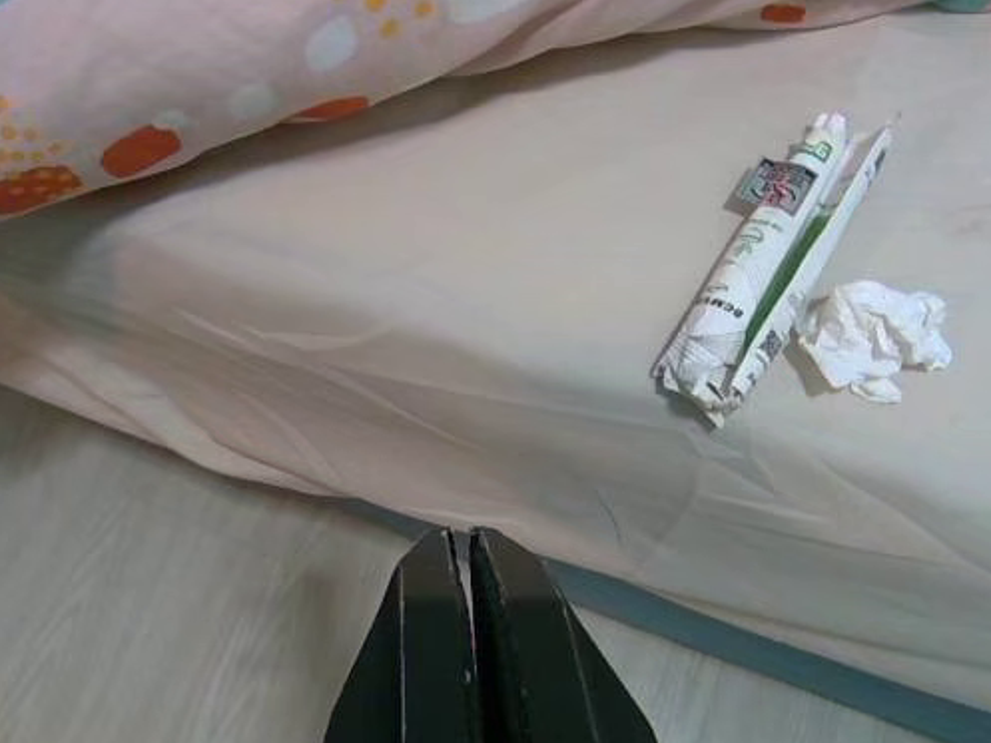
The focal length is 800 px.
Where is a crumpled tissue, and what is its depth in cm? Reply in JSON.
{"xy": [874, 337], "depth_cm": 28.2}
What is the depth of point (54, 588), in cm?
74.4
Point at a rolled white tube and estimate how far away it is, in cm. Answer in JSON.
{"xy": [770, 259], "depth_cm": 29.7}
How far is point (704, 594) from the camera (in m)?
0.397
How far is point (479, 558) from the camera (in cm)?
9.4
